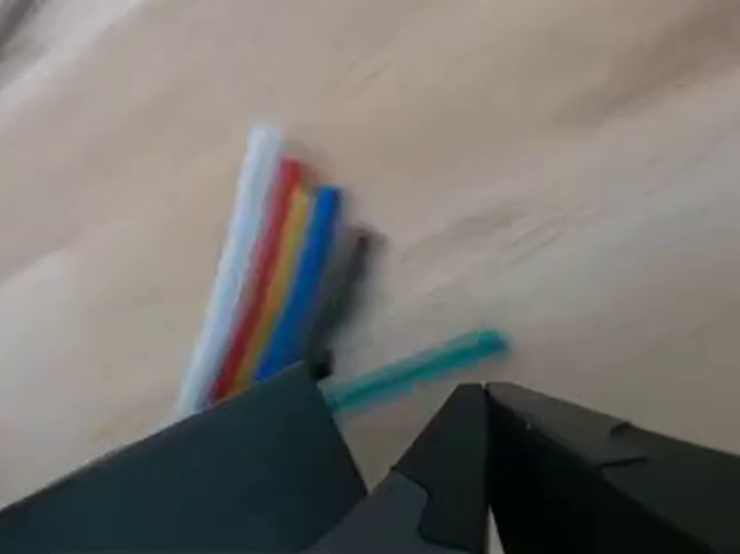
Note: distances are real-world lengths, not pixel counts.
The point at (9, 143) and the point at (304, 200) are 10 centimetres apart.
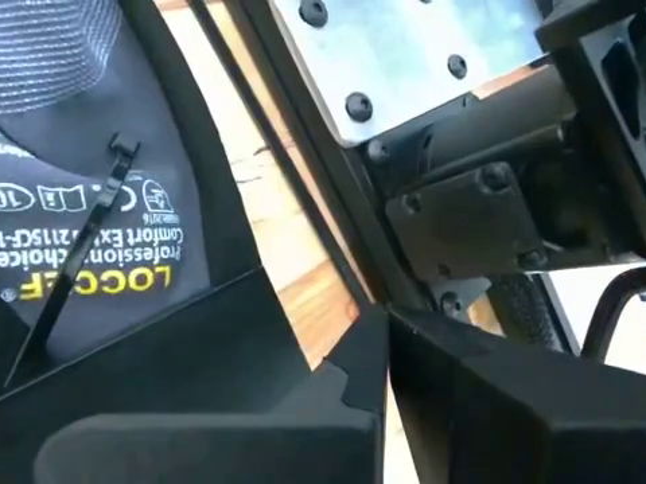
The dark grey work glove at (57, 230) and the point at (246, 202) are 5 centimetres apart.
